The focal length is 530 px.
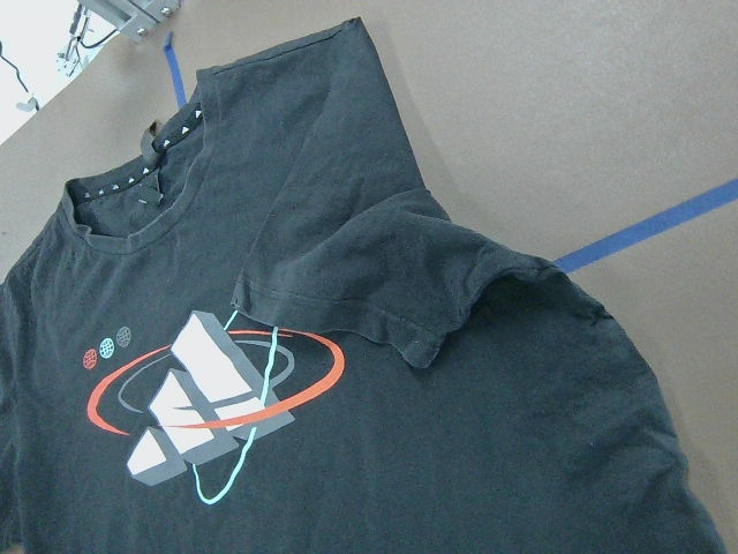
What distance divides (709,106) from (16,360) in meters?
0.596

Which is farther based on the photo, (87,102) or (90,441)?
(87,102)

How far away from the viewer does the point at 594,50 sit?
12.59 inches

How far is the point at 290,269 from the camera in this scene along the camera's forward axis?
0.374 m

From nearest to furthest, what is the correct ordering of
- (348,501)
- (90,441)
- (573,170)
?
(573,170)
(348,501)
(90,441)

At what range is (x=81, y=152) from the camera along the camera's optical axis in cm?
54.0

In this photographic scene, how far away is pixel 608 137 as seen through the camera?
307mm

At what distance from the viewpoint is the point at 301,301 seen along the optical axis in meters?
0.354

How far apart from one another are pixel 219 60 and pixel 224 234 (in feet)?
0.536

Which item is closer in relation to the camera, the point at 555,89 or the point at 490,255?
the point at 490,255

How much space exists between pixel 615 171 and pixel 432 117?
0.123 metres

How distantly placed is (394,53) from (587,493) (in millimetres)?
310

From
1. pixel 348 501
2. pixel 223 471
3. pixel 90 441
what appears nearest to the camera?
pixel 348 501

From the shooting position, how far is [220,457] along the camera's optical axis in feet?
1.278

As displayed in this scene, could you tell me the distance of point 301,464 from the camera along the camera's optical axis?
357mm

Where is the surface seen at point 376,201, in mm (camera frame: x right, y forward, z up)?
(4, 358, 50)

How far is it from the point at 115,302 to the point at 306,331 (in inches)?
8.57

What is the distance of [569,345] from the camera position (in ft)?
0.956

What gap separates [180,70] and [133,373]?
27.5 cm

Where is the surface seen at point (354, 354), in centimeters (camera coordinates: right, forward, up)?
(-1.1, 35.4, -5.3)

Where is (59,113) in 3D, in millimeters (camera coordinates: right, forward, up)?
(-333, 570, 173)

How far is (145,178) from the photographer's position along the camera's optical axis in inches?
18.91
